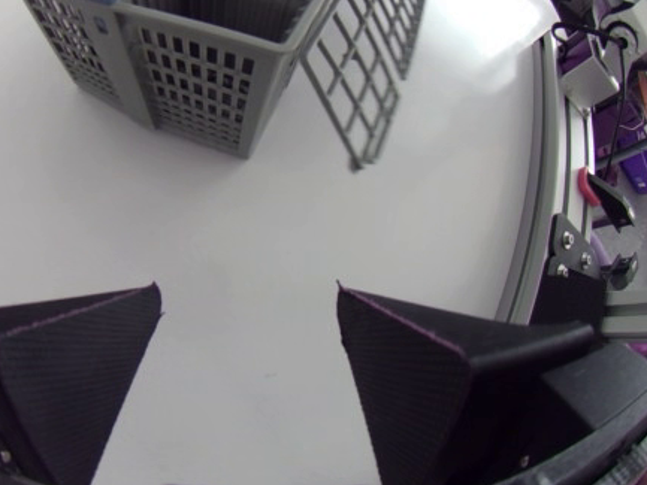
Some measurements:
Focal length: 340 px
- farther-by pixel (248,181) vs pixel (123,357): 13.0cm
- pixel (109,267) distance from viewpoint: 17.3cm
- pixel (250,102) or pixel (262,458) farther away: Pixel (262,458)
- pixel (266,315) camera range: 20.0cm
